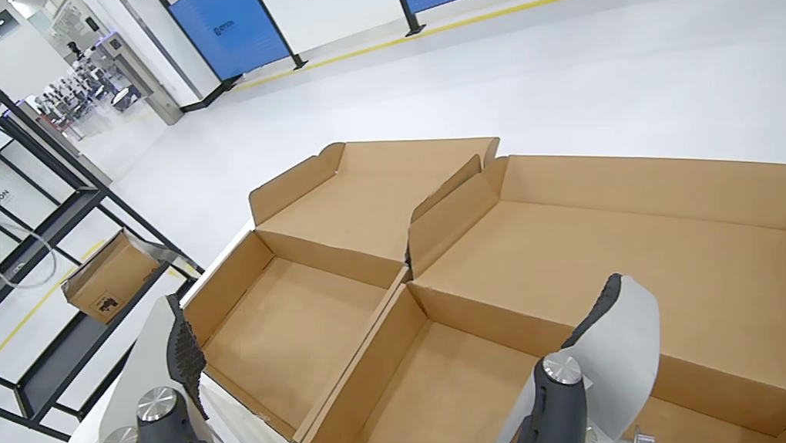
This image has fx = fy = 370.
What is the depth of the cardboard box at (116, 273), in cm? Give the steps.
True size ≈ 20.5 cm
Endpoints: (96, 253), (136, 293)
Size in pixels = √((136 - 96)² + (293 - 253)²) = 57 px
Depth = focal length · true size / size in pixels = 370 · 20.5 / 57 = 133.1 cm
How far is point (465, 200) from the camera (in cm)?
44.2
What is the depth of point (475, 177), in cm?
45.4
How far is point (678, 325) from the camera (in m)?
0.27
